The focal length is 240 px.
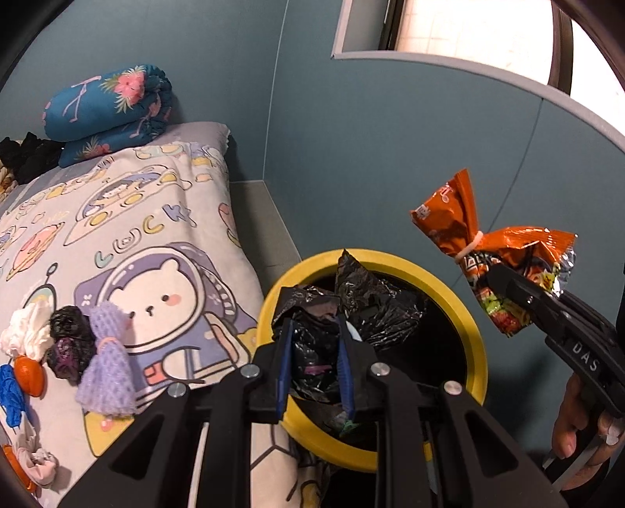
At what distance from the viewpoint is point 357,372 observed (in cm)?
7.8

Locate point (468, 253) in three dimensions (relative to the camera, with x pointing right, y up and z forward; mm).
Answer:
(111, 9, 145)

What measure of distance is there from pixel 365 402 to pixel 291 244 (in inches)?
44.64

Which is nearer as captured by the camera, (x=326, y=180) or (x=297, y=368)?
(x=297, y=368)

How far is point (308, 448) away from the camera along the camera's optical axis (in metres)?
0.148

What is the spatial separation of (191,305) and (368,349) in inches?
9.05

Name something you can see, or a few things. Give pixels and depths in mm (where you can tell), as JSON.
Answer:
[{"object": "wrapper", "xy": [504, 258], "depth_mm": 126}, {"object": "bed", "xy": [129, 242], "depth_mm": 295}, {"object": "folded blue quilt", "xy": [109, 110]}, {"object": "crumpled black plastic bag", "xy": [352, 309], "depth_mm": 153}, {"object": "yellow-rimmed bin", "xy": [475, 332], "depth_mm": 248}]

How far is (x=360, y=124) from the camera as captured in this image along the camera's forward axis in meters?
0.545

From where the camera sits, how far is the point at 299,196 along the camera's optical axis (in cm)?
102.9

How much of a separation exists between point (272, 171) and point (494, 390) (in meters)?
1.492

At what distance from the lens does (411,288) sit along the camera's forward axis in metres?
0.322

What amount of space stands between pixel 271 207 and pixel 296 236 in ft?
1.264

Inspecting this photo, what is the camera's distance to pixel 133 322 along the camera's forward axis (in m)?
0.210

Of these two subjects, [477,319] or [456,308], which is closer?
[456,308]

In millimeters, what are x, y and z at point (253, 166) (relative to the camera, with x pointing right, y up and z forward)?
(-417, 696, 1556)

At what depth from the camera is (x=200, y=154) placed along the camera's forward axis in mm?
675

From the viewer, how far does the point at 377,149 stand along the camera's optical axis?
50.8cm
